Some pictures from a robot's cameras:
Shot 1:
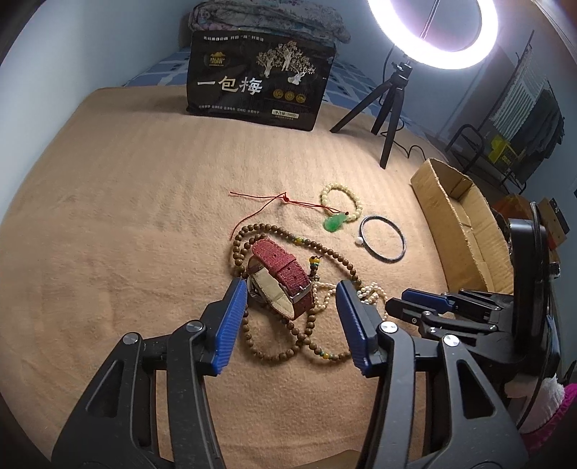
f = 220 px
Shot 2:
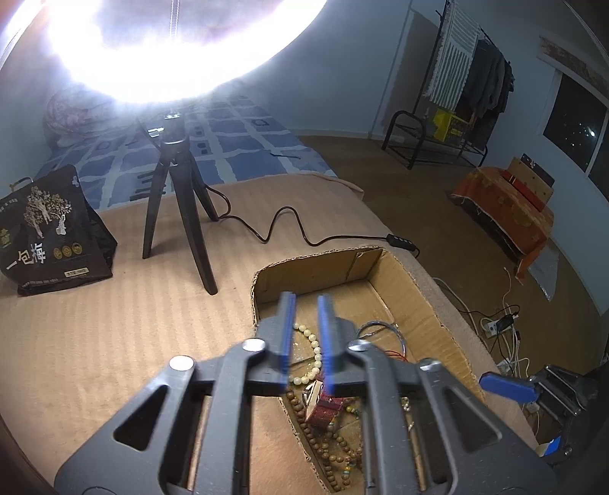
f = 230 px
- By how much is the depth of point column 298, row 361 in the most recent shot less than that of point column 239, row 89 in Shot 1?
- 4.0 inches
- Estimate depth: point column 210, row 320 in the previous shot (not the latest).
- 3.4 inches
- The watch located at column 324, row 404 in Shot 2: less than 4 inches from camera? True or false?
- false
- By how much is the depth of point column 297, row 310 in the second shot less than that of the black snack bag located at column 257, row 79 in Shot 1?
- 1.9 inches
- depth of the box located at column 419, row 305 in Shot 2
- 9.4 inches
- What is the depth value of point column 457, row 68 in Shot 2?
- 46.0 inches
